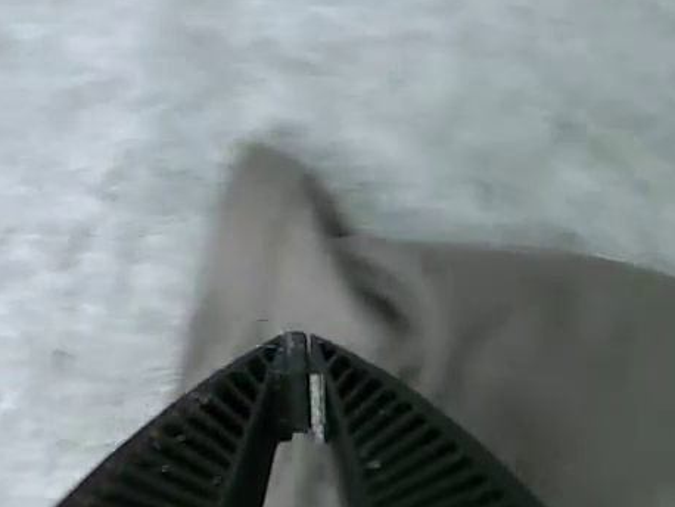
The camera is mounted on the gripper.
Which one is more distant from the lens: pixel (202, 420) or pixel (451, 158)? Pixel (451, 158) sits farther back.
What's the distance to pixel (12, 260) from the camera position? About 0.181 m from the camera.
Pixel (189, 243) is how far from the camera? The camera is 0.181 m from pixel (189, 243).
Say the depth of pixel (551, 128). Roughly 0.176 m.
